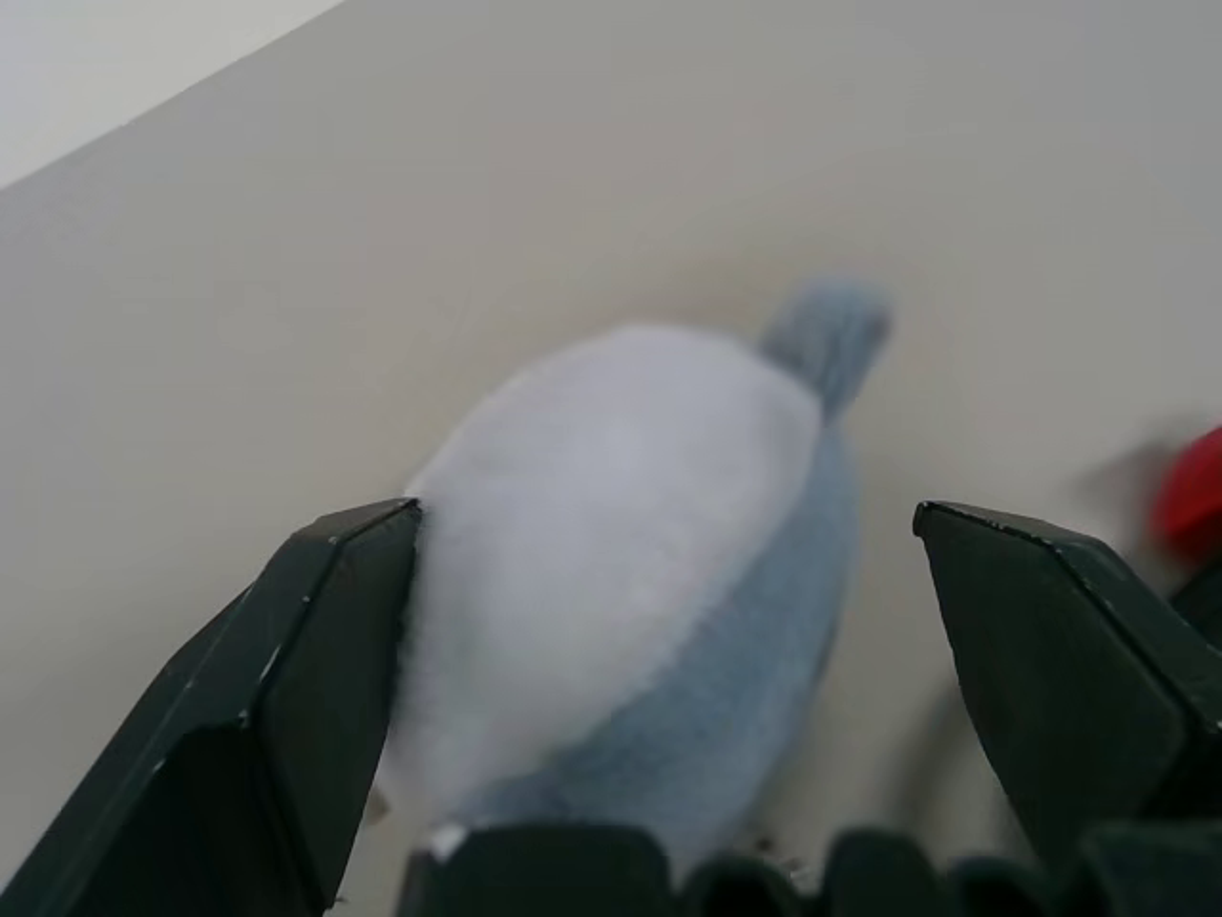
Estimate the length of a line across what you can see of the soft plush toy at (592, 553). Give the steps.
Actual span ≈ 5.7 cm
Endpoints: (425, 529), (844, 590)
Span in pixels = sqrt((844 - 425)^2 + (590 - 529)^2) = 423 px
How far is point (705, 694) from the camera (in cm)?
8.8
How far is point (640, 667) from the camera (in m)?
0.086
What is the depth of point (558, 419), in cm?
10.1
